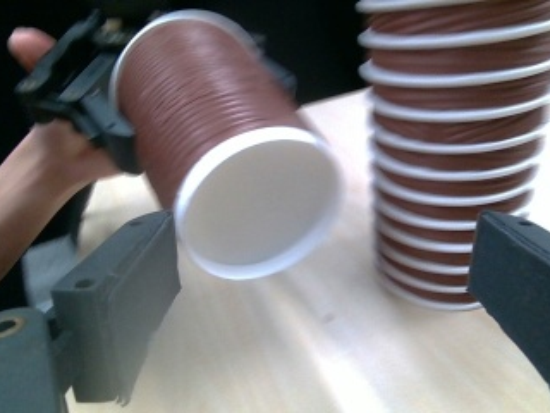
1. How much distance separates the camera from the cup seen at (210, 129)? No need to be exact.
Around 13 centimeters.
2. Now find how far the spot at (210, 62) is from the spot at (155, 358). No need to be exact.
16 centimeters
